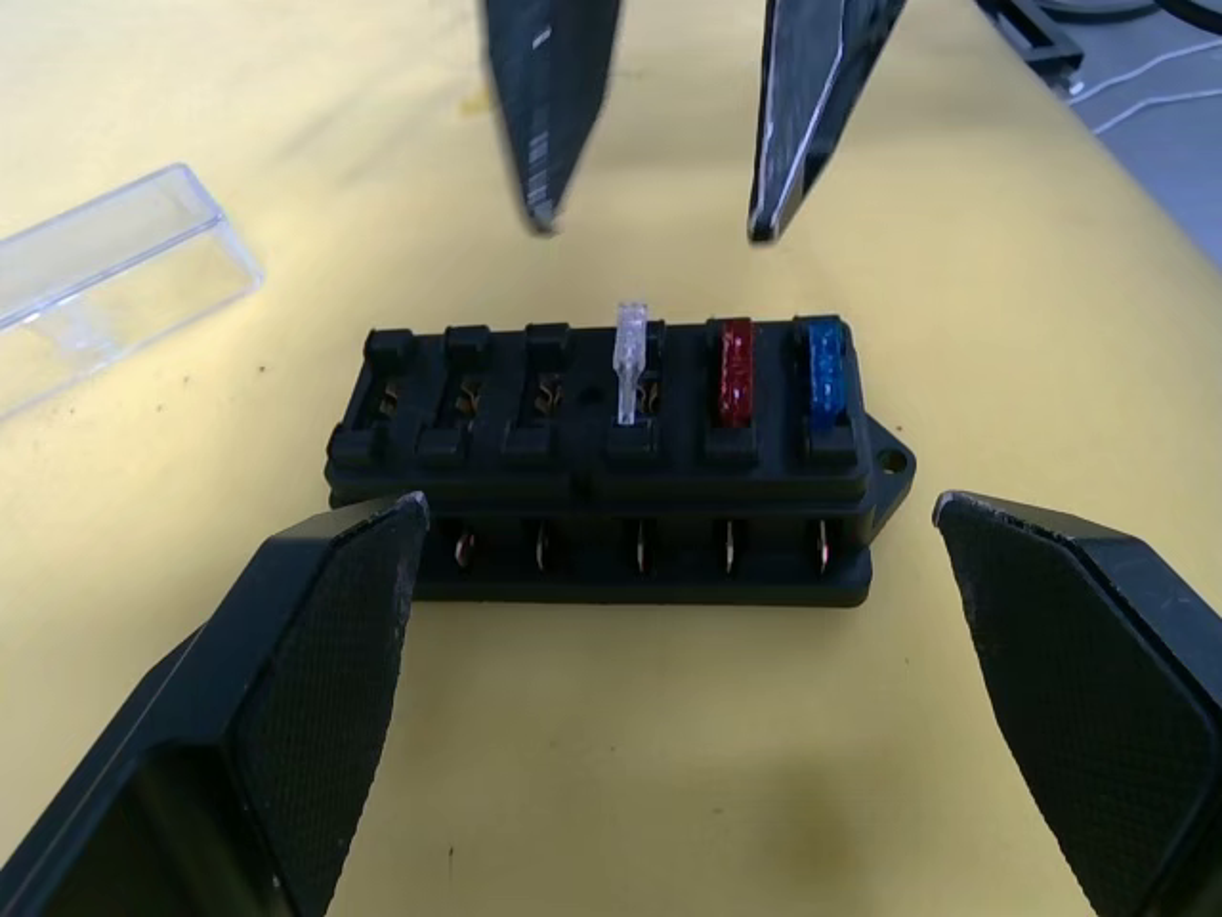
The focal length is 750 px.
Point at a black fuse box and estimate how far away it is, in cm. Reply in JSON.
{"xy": [749, 486], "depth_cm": 12.1}
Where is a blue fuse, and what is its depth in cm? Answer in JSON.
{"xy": [825, 333], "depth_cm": 13.1}
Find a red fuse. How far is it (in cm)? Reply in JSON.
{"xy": [736, 392], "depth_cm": 12.5}
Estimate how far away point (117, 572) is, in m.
0.151
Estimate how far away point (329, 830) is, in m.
0.071
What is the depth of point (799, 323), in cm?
13.5
